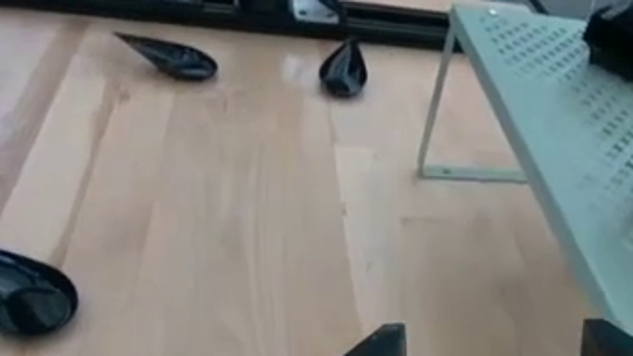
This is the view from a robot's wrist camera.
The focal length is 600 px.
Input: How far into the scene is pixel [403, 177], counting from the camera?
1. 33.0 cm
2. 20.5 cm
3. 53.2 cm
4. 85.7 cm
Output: 3
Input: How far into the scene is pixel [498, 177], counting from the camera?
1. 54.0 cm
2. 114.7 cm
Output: 1
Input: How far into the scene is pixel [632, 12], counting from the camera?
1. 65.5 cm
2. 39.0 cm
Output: 2
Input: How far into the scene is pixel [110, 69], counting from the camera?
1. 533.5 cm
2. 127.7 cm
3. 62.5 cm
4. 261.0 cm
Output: 3
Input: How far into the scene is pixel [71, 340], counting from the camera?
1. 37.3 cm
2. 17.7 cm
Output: 1
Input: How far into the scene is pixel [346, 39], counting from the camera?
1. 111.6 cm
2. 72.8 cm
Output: 2
